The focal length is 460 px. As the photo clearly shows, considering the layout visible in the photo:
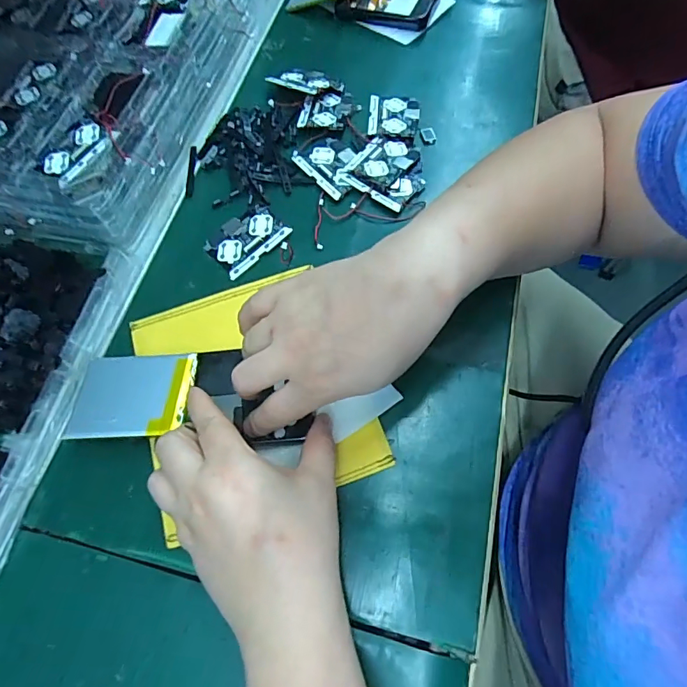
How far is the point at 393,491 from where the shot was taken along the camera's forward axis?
0.985 ft

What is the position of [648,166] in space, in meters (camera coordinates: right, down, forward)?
(0.177, -0.103, 0.267)

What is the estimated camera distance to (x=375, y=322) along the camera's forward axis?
24.4cm

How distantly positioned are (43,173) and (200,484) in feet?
0.974

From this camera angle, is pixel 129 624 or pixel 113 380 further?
pixel 113 380

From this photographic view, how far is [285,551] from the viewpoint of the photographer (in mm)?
226

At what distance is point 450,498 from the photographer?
29.7 cm

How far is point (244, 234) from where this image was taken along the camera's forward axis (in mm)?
390

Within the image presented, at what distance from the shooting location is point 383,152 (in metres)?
0.417

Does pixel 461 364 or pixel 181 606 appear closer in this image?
pixel 181 606

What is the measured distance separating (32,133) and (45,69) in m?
0.080

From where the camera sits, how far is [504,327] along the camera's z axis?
1.133 feet

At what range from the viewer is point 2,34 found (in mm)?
456

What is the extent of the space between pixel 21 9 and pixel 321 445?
0.559 m

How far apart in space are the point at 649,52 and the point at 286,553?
848mm

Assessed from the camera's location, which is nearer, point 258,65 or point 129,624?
point 129,624

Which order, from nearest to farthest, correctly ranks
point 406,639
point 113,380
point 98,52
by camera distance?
point 406,639 < point 113,380 < point 98,52

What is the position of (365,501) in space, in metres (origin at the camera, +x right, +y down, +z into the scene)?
(0.014, 0.103, 0.299)

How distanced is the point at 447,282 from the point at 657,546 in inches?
6.38

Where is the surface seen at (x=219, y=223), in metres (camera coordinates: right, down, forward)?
(-0.108, -0.104, 0.401)

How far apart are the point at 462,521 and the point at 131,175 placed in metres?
0.360

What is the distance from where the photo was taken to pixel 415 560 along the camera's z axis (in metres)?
0.285

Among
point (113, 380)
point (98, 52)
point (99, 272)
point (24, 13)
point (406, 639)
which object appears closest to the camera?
point (406, 639)
